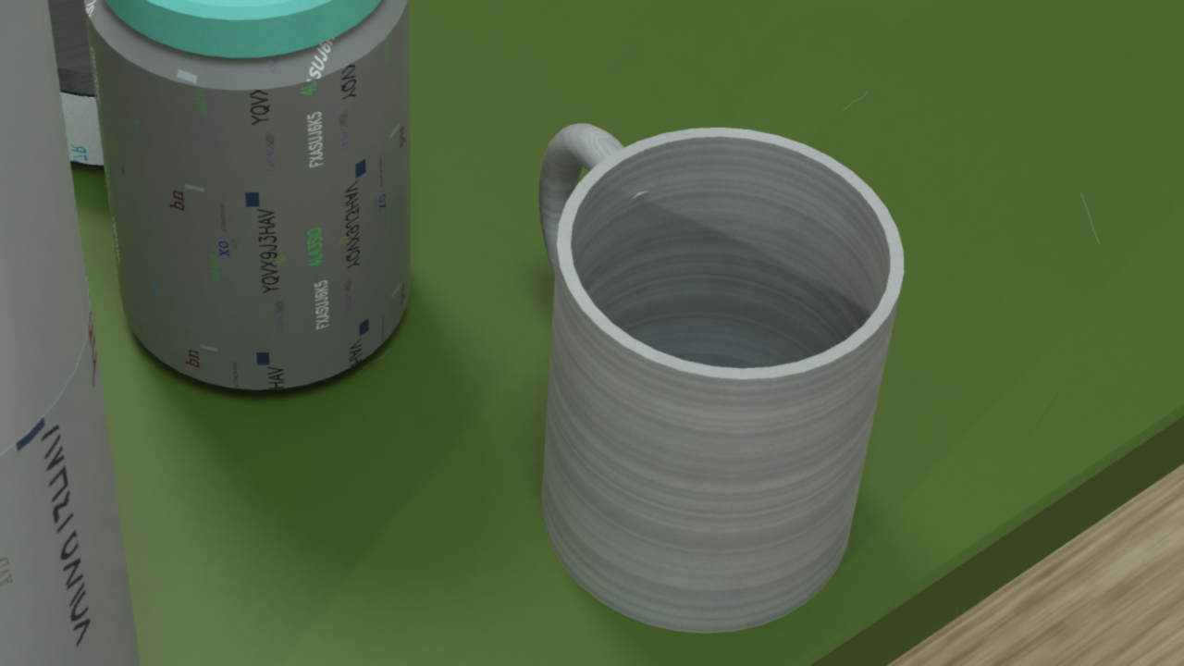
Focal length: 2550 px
| the mug at [691, 444] observed depth | 557mm |
| camera-to-spot at [232, 358] distance | 635mm |
| closer: the spot at [770, 75] or the spot at [756, 358] | The spot at [756, 358] |
| the spot at [561, 497] camera depth | 604mm |
| the spot at [566, 464] range from camera | 593mm |
| viewer distance to the spot at [491, 299] | 677mm |
